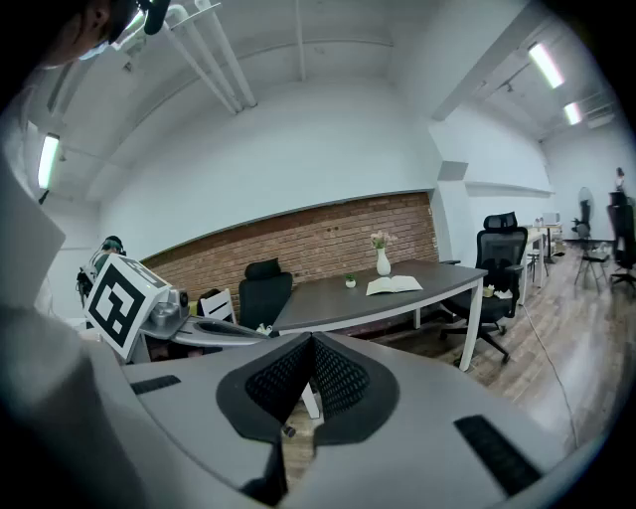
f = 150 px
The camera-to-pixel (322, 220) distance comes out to 4.5 ft.
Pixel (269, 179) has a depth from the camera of 4.0 ft.
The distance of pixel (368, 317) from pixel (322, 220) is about 3.3 ft.
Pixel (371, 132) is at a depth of 3.8 ft.
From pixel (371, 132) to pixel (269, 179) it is 3.6 ft.
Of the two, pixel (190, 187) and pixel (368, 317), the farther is pixel (190, 187).
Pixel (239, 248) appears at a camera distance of 4.6 ft.
